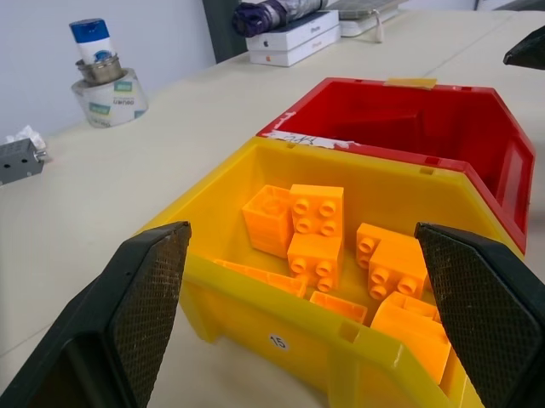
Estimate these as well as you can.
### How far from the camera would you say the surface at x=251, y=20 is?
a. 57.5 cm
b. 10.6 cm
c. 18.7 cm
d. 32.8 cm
a. 57.5 cm

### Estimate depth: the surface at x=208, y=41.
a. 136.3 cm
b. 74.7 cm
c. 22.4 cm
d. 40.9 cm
b. 74.7 cm

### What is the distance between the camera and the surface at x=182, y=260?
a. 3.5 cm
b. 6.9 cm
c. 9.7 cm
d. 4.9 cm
c. 9.7 cm

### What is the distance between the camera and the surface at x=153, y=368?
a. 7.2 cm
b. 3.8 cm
a. 7.2 cm

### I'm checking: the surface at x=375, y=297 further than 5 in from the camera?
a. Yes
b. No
a. Yes

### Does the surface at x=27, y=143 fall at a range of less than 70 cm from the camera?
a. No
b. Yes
b. Yes

